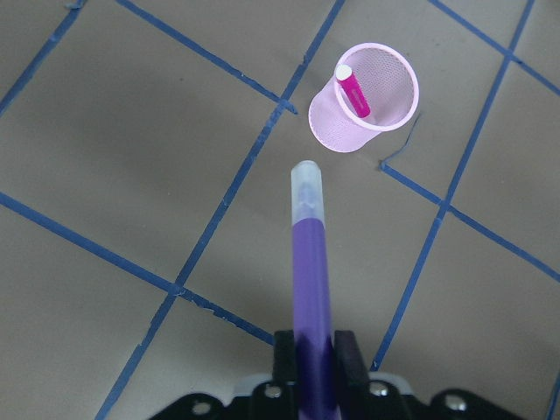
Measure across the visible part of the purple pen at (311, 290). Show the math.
Actual span ≈ 1.4 cm
Edges: (293, 292), (328, 289)
Apparent span = √((328 - 293)² + (292 - 289)²) = 35 px
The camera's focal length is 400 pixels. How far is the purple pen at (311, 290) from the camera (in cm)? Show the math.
Distance = focal length × actual span / apparent span = 400 × 1.4 / 35 = 16.0 cm
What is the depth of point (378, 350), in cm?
45.3
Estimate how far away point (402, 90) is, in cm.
40.1
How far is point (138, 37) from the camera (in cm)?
42.6
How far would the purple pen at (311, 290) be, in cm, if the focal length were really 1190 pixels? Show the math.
Distance = focal length × actual span / apparent span = 1190 × 1.4 / 35 = 47.6 cm
